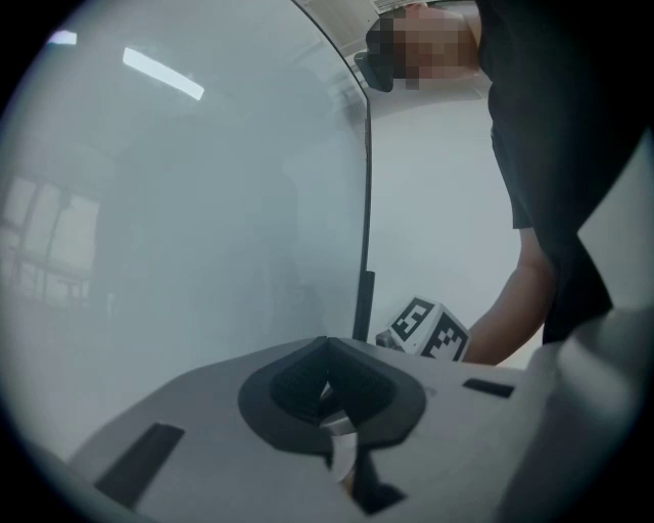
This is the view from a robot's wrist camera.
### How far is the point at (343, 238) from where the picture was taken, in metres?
0.227 m, roughly.

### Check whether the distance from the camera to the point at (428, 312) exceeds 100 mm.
yep

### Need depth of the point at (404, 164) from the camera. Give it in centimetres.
About 87.9 cm from the camera.

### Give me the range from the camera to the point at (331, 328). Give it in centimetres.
The depth is 20.2 cm.

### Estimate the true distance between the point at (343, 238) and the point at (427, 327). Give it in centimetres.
Roughly 15.7 cm in a straight line.

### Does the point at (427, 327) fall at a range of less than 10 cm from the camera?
nope

